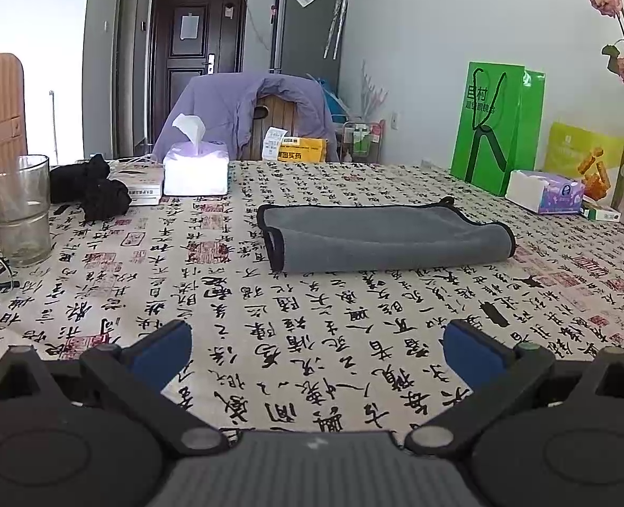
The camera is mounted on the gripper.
nearer item, the spot at 176,43 vs the spot at 246,208: the spot at 246,208
nearer item, the spot at 92,281 vs the spot at 527,37: the spot at 92,281
nearer item, the spot at 290,68 vs the spot at 257,93: the spot at 257,93
range to the spot at 477,89: 30.1 inches
distance between the spot at 290,68 and the spot at 246,208: 114.1 inches
the spot at 176,43 to the spot at 257,93 straight line: 156.9 inches
